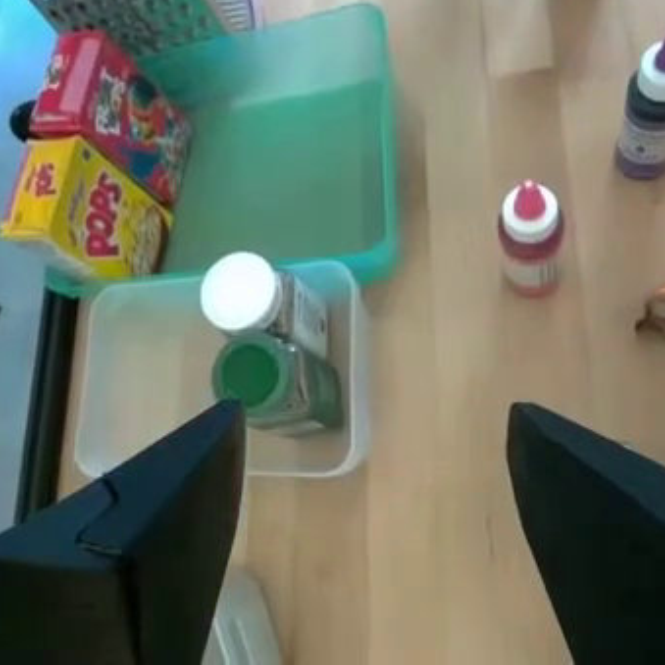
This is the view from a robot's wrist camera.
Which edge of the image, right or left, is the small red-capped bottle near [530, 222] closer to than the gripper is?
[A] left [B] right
B
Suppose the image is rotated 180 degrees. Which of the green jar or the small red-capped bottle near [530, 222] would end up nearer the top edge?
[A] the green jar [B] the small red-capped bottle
A
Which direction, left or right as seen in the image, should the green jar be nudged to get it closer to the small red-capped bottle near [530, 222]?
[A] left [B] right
B
